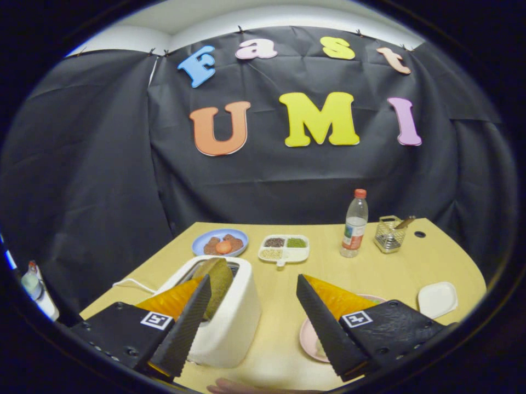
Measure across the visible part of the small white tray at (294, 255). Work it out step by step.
Physical size ≈ 15.8 cm
Edges: (258, 250), (309, 250)
Size in the image = 309 - 258 = 51 px
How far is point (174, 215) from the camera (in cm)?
91.8
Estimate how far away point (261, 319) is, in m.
0.287
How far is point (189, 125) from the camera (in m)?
0.781
